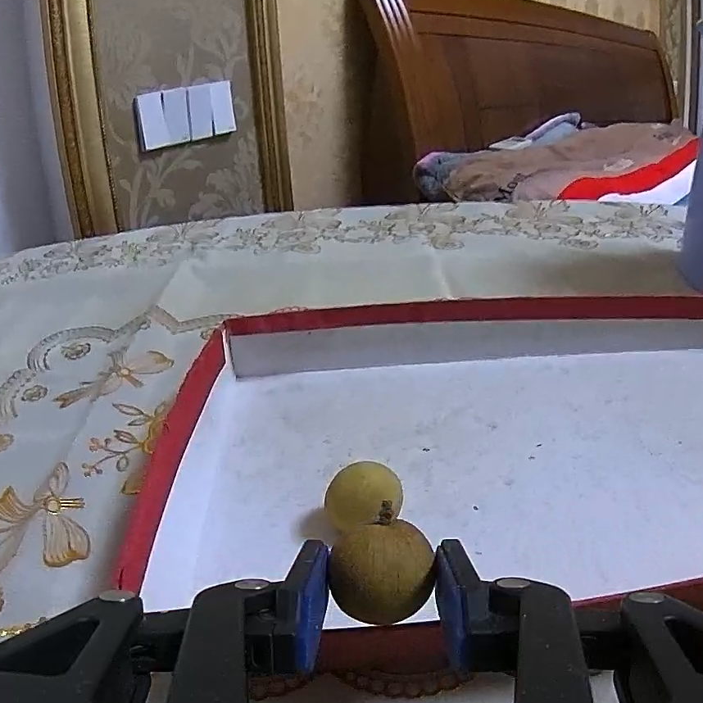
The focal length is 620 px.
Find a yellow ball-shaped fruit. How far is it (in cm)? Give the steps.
Position in the image: (361, 490)
Endpoints: (324, 505), (400, 482)
Size in pixels = √((400 - 324)² + (505 - 482)²) = 79 px
Real size ≈ 2.9 cm
Distance from the camera = focal length · real size / size in pixels = 620 · 2.9 / 79 = 22.8 cm
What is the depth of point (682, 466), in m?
0.249
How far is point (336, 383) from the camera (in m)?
0.315
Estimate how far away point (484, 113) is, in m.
1.282
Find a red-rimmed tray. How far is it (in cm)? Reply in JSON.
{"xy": [571, 437], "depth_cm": 27.1}
